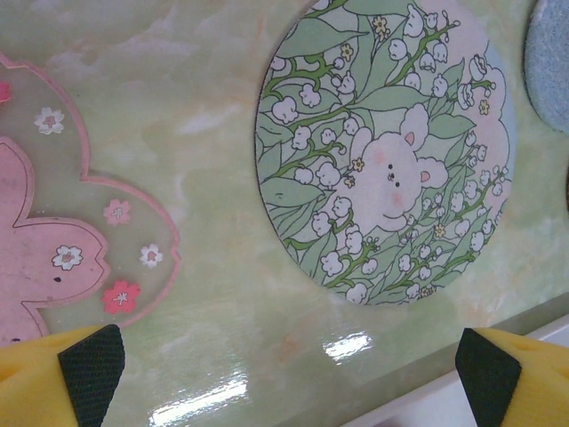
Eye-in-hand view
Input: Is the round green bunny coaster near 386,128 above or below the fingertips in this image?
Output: above
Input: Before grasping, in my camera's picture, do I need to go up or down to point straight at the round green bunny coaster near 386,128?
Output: up
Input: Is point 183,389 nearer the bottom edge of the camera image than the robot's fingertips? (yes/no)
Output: yes
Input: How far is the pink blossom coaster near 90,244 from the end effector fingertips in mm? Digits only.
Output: 95
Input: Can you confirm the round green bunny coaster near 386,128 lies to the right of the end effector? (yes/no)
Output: yes
